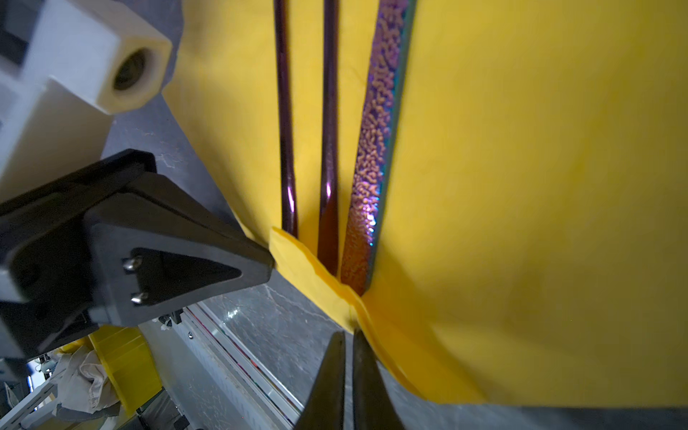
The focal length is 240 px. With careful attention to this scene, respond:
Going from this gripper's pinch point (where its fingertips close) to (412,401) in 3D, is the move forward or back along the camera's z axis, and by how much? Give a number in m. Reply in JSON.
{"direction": "forward", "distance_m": 0.018}

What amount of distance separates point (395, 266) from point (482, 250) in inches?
1.22

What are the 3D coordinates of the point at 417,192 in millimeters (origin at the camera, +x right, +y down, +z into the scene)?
(23, -5, 79)

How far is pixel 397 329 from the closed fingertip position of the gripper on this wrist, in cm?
2.2

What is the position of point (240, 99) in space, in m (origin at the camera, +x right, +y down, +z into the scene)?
(-0.052, -0.050, 0.118)

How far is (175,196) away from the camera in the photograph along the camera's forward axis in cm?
13.0

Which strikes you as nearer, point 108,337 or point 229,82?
point 229,82

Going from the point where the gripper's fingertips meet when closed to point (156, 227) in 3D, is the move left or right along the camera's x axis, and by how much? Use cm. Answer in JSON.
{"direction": "left", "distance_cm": 8.7}

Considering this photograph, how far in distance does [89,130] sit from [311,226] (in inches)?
4.34

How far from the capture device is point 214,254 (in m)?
0.124

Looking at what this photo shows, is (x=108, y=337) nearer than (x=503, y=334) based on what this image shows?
No

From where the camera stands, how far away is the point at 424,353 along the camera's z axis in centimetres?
9.2

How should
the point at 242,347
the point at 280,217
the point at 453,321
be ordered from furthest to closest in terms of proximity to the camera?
the point at 242,347, the point at 280,217, the point at 453,321

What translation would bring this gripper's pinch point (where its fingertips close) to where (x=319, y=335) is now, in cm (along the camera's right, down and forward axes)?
(-1.6, 2.1, 4.9)

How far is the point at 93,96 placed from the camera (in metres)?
0.084

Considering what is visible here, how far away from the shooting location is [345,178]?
9.5 cm

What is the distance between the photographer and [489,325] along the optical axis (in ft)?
0.250

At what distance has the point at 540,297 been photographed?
66 millimetres

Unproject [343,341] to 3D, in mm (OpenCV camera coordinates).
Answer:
(-2, 45, 86)

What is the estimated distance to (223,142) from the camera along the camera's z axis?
138 mm

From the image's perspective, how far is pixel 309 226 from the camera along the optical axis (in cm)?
11.7

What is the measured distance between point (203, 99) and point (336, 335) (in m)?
0.136

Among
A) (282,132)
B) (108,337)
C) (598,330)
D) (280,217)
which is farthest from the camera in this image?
(108,337)

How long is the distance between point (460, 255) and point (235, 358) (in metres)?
0.261

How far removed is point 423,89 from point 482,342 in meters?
0.076

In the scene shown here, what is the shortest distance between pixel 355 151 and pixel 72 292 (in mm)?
140

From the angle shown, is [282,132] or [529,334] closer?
[529,334]
